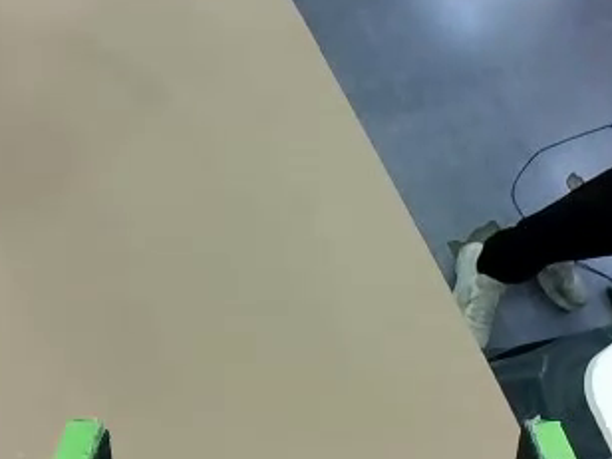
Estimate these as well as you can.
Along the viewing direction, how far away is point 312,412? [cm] Depth: 70.5 cm.
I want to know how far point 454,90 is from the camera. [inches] About 86.1 in.
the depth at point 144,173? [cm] I'd say 73.5 cm.
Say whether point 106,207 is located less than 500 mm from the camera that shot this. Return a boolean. false
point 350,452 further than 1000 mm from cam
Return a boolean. false
